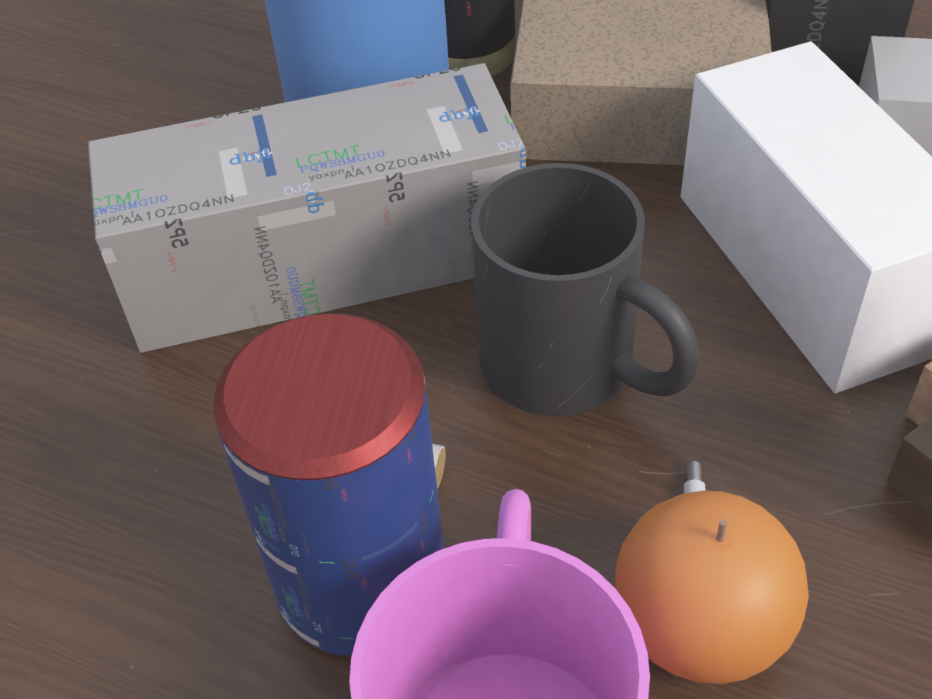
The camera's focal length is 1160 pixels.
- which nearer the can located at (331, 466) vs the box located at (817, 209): can
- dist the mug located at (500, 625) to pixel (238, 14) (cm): 46.0
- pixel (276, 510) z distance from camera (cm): 35.8
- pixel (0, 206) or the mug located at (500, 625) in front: mug located at (500, 625)
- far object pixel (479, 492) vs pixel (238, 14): pixel (238, 14)
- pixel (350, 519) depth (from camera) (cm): 35.9
